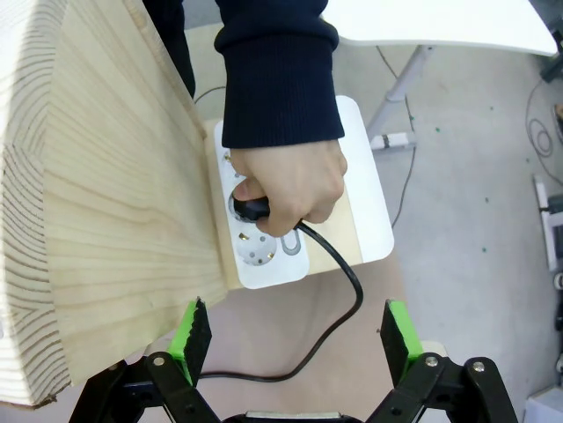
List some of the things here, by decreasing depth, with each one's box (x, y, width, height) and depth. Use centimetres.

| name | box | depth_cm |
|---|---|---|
| white table | [323, 0, 234, 149] | 47.4 |
| white power strip | [214, 122, 96, 167] | 29.4 |
| light wooden box | [0, 0, 239, 406] | 11.0 |

